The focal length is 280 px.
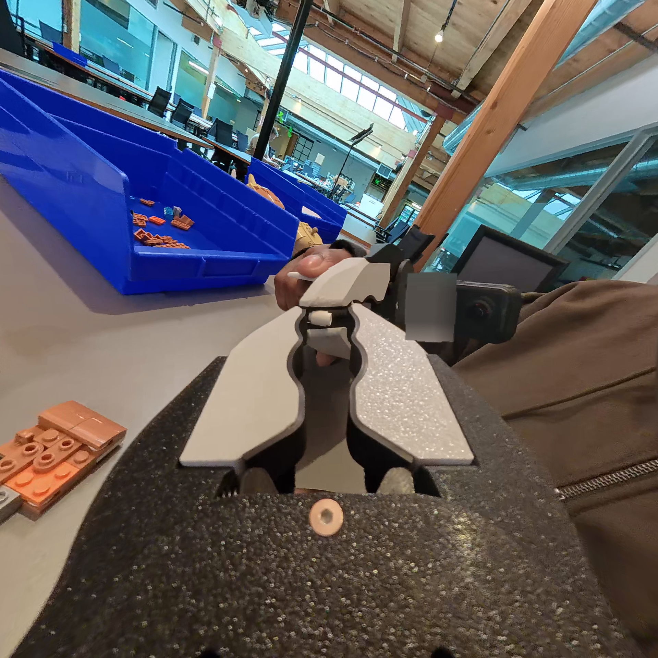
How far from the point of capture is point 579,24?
1.21m

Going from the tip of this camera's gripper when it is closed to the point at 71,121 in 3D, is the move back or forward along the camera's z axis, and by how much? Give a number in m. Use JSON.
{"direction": "forward", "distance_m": 0.195}

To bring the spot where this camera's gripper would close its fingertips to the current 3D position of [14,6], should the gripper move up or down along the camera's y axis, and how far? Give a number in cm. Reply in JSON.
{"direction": "up", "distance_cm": 473.4}

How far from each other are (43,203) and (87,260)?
0.09 meters

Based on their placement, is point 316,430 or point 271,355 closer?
point 271,355

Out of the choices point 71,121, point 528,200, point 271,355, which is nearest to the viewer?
point 271,355

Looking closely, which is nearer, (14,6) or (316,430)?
(316,430)

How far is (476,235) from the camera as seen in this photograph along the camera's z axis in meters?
0.82

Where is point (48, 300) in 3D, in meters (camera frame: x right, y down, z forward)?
(-0.208, -0.021, 0.205)

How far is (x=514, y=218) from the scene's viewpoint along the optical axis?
3.93m

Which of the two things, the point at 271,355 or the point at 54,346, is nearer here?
the point at 271,355

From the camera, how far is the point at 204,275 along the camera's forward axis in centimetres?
27.8

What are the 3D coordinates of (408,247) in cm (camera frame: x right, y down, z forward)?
(30.9, -31.6, 107.1)

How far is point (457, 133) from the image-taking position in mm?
4734

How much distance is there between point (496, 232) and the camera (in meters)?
0.79

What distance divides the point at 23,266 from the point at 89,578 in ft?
0.93

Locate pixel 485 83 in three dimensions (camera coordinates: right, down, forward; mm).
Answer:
(2472, -3876, 4352)

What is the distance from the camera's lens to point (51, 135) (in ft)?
0.75

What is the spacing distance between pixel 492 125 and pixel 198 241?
5.499 ft

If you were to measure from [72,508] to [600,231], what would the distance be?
13.951ft

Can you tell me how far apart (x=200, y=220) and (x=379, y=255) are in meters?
0.37

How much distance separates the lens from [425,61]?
4742 mm

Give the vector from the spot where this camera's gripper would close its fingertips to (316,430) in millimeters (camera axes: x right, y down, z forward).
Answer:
(-10, 90, 75)

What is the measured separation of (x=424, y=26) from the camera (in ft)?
13.38

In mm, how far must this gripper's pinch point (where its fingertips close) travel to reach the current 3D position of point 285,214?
275

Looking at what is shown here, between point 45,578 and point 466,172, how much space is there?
1.88 m

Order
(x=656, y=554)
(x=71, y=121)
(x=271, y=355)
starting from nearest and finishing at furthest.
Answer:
(x=271, y=355) → (x=656, y=554) → (x=71, y=121)
